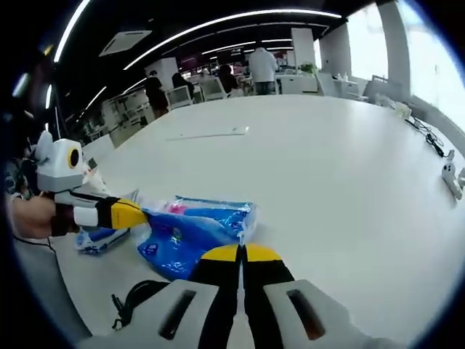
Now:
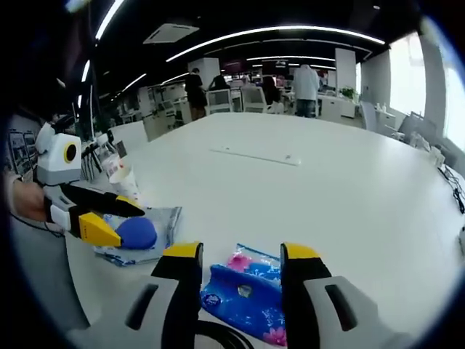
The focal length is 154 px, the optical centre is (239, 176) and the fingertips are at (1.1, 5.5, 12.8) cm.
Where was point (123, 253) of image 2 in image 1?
[98, 242]
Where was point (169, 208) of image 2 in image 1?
[130, 193]
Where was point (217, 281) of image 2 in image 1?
[155, 228]
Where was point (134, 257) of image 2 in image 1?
[105, 241]
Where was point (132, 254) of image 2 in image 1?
[104, 239]
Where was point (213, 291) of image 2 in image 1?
[153, 240]
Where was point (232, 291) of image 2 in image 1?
[168, 236]
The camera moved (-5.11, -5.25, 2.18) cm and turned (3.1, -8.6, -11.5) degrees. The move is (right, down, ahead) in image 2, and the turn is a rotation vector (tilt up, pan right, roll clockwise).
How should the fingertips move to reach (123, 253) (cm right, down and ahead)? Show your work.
Same point in image 1: (98, 242)
Lens distortion: too large to triangulate
Depth ≈ 18.7 cm
Right of the camera ≈ -20.2 cm
Down from the camera ≈ 13.4 cm
Offset = (right, down, depth) − fingertips = (-20.2, 13.4, 18.7) − (1.1, 5.5, 12.8) = (-21.3, 7.9, 5.9) cm
Is that point where the fingertips would close? no
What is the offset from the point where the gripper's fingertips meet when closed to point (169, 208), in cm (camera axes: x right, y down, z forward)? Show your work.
Same point in image 1: (130, 193)
Lens distortion: too large to triangulate
Depth ≈ 27.2 cm
Right of the camera ≈ -13.5 cm
Down from the camera ≈ 6.1 cm
Offset = (right, down, depth) − fingertips = (-13.5, 6.1, 27.2) − (1.1, 5.5, 12.8) = (-14.6, 0.6, 14.4) cm
Is that point where the fingertips would close? no
